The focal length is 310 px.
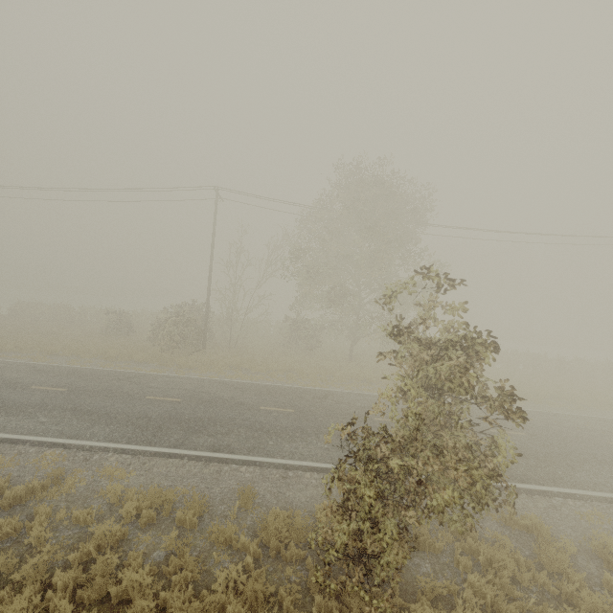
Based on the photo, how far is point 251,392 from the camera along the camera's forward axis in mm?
15203

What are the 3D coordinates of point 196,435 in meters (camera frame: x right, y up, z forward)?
(-3.84, -4.51, 10.72)

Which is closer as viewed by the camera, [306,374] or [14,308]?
[306,374]

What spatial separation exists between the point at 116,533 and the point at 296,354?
1834cm

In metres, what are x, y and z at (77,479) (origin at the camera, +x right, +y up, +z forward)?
(-6.13, -4.62, 8.19)

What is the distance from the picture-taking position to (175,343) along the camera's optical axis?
2217 cm

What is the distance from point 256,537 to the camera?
22.8 ft

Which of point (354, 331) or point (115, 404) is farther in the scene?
point (354, 331)

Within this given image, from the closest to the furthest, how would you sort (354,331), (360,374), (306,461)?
1. (306,461)
2. (360,374)
3. (354,331)

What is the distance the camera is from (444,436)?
635 cm

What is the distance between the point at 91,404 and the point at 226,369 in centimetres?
786

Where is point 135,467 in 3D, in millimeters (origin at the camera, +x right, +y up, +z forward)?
(-5020, -4739, 9000)

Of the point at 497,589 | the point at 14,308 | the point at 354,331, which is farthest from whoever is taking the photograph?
the point at 14,308

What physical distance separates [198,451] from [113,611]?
4.53 metres

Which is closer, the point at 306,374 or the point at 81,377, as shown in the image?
the point at 81,377

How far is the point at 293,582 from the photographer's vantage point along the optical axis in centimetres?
607

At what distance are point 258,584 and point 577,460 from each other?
40.8 ft
